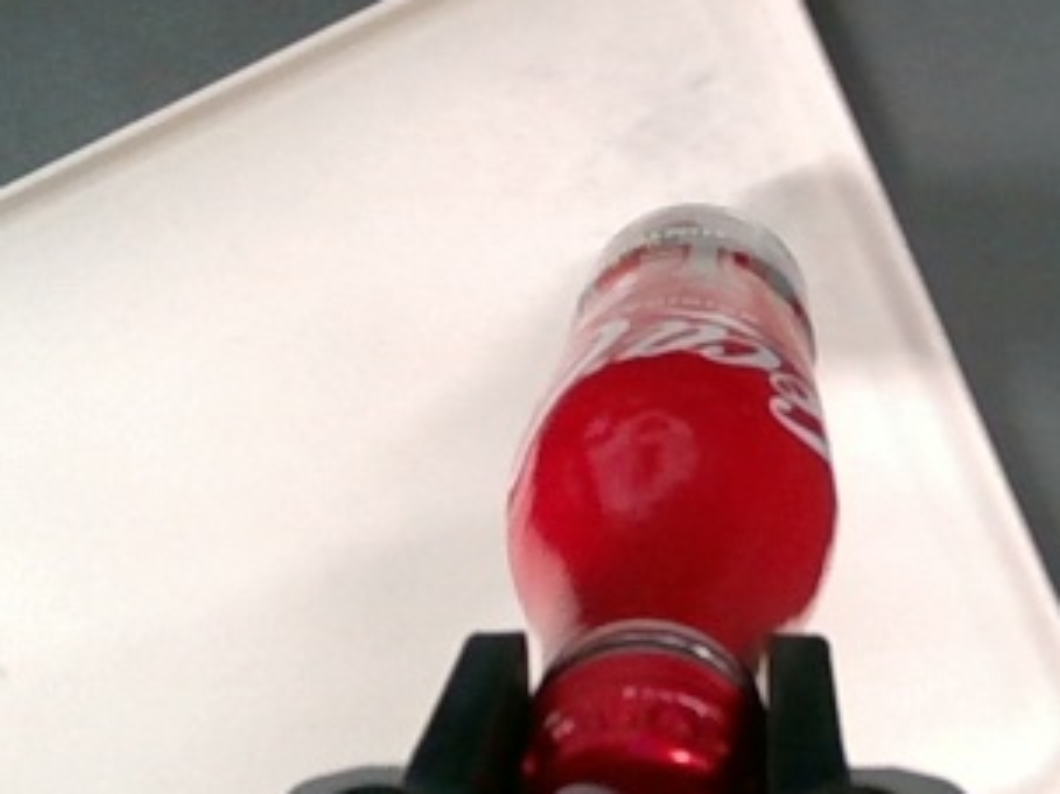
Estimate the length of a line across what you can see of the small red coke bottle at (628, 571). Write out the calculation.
True size ≈ 4.1 cm
Edges: (507, 544), (804, 612)
Size in the image = √((804 - 507)² + (612 - 544)²) = 305 px
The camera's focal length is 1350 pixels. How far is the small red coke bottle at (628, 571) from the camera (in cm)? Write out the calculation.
Depth = focal length × true size / size in the image = 1350 × 4.1 / 305 = 18.1 cm
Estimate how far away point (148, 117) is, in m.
0.355
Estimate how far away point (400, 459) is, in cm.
36.6
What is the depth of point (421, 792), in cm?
11.5
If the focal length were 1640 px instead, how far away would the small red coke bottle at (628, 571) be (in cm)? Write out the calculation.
Depth = focal length × true size / size in the image = 1640 × 4.1 / 305 = 22.0 cm
